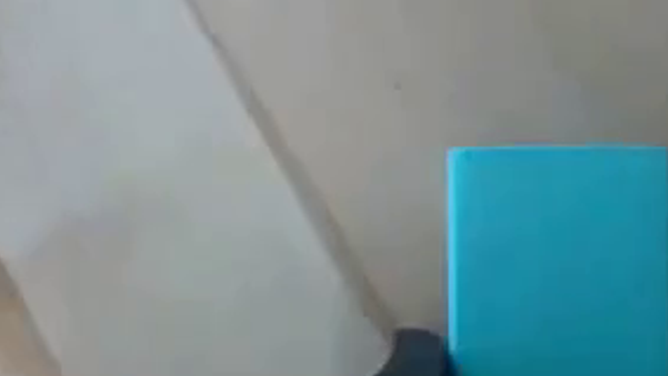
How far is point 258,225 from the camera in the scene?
11.3 cm

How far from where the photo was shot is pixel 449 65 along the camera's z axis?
0.109m

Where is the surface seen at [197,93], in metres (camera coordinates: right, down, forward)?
(-0.019, -0.013, 0.116)

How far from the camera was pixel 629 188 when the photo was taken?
9.1 centimetres

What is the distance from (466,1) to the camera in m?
0.109

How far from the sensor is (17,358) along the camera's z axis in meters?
0.120

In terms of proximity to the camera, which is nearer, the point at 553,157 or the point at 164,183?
the point at 553,157

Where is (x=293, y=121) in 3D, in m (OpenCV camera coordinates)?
(-0.005, -0.009, 0.113)

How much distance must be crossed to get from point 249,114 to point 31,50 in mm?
33

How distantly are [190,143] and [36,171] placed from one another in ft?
0.074

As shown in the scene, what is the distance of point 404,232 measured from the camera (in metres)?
0.109

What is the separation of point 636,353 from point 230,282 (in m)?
0.058

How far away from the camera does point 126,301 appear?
4.60 inches

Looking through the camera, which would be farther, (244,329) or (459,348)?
(244,329)

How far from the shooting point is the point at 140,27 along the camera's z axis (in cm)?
11.8
